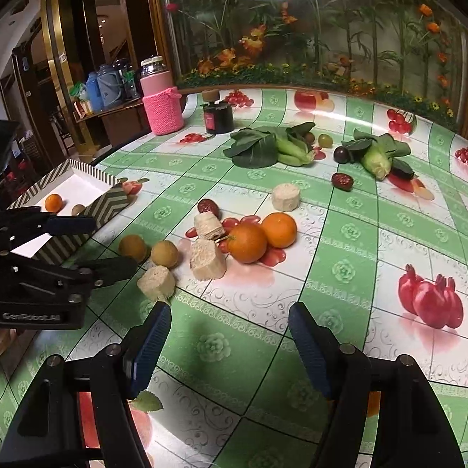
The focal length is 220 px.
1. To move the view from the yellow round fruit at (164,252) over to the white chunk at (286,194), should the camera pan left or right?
Right.
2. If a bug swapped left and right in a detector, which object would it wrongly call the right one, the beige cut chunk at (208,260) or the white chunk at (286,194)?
The beige cut chunk.
